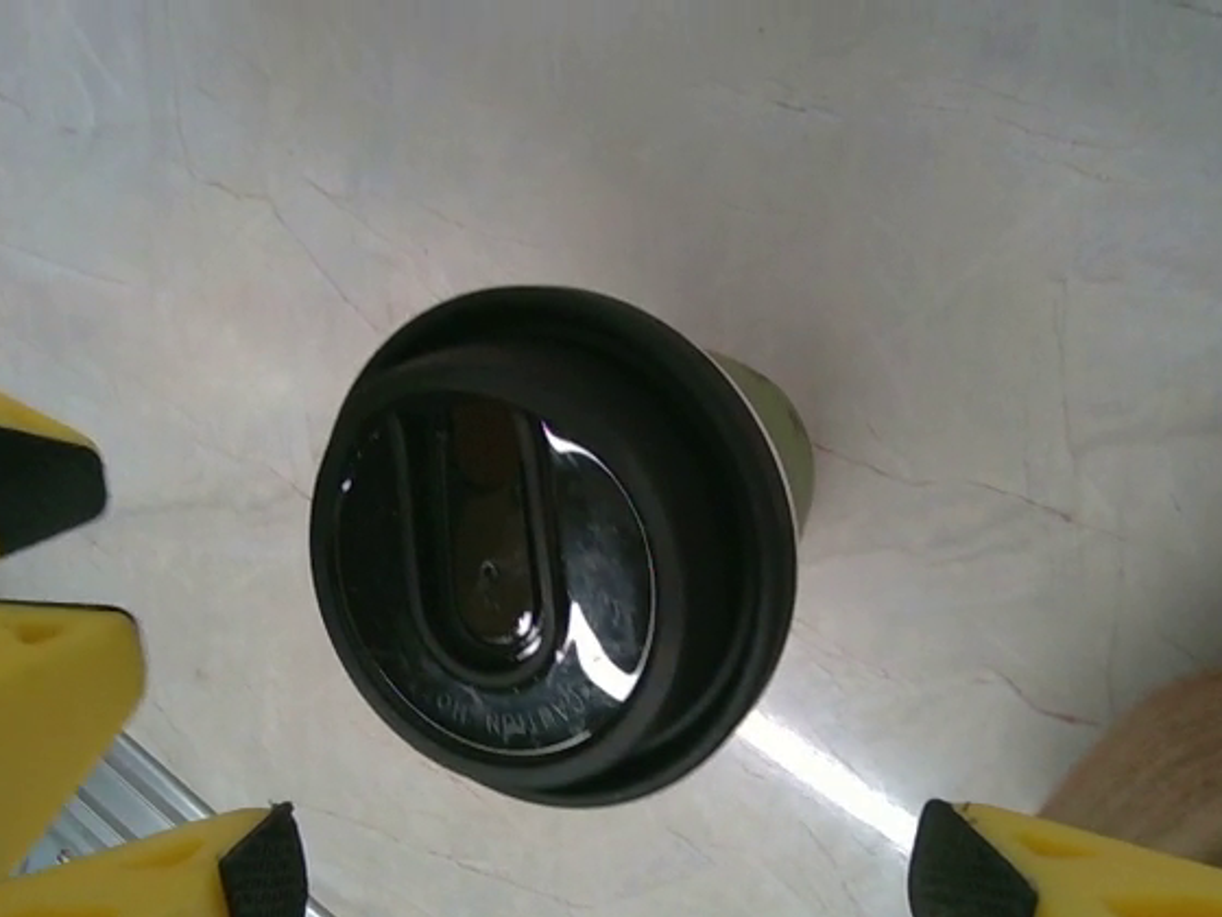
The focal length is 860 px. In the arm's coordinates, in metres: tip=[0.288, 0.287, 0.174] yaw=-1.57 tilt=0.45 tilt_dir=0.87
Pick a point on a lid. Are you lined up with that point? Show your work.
Lid: at (550, 573)
Going straight down, the gripper lands at: (693, 717)
Error right in the picture: about -0.020 m
Error up in the picture: about 0.021 m
Picture right, in the arm's axes = (cos(yaw), sin(yaw)) = (cos(-1.57), sin(-1.57)) = (0.001, -1.000)
Picture up, in the arm's axes = (-sin(yaw), cos(yaw)) = (1.000, 0.001)
Move = error right * picture right + error up * picture up = -0.020 * (0.001, -1.000) + 0.021 * (1.000, 0.001) = (0.021, 0.020) m
Goal = tip + move = (0.288, 0.287) + (0.021, 0.020) = (0.309, 0.307) m
Distance to move = sqrt(0.021^2 + 0.020^2) = 0.029 m
Lined up (within 0.02 m)? 0.029 >= 0.02, so no
